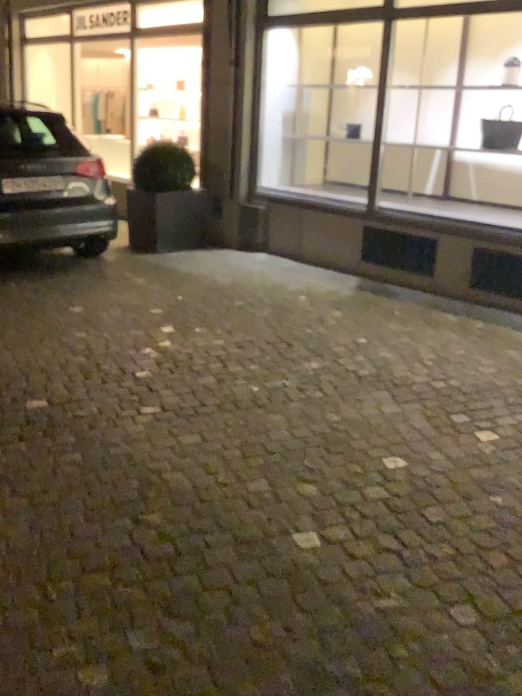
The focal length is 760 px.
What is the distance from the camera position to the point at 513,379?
4.06 m

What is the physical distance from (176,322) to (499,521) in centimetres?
274

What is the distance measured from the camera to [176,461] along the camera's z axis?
3.14m

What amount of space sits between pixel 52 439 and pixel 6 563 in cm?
91

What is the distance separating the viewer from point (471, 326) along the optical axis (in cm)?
493

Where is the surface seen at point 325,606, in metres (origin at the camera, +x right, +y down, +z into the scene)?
(0.19, 0.75, 2.27)

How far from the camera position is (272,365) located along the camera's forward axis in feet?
13.9

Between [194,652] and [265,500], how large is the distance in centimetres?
84

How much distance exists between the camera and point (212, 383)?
157 inches

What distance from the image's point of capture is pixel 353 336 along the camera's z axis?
184 inches

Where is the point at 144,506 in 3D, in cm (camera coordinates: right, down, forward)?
(-42, 57, 279)

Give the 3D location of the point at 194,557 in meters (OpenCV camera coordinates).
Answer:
(-0.22, 0.67, 2.50)

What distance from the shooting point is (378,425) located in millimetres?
3494

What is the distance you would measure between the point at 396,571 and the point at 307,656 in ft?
1.61

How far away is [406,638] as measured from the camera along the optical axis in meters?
2.14

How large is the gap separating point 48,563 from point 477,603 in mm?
1319

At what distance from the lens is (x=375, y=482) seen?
2986 millimetres
